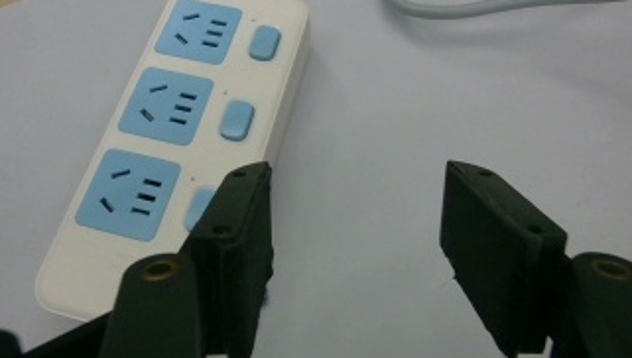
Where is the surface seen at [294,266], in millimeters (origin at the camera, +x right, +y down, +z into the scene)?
(-10, 39, 192)

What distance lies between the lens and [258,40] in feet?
0.65

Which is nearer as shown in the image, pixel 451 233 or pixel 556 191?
pixel 451 233

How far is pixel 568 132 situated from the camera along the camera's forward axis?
0.21 metres

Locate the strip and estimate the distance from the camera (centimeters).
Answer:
(172, 126), 18.5 centimeters

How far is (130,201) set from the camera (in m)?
0.17

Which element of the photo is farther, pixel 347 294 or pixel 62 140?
pixel 62 140

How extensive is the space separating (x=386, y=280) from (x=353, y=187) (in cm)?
4.5

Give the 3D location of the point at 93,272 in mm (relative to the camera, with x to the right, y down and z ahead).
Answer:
(-84, 35, 164)

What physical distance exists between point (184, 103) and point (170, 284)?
13.6 cm

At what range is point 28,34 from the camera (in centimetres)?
24.3

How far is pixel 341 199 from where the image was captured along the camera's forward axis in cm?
20.3

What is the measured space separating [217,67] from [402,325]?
0.461ft

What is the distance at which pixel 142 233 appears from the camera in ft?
0.55

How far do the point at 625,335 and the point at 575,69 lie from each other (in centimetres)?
21.5

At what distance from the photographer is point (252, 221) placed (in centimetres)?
8.2

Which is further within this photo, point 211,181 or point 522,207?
point 211,181

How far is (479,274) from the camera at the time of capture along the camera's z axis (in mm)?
86
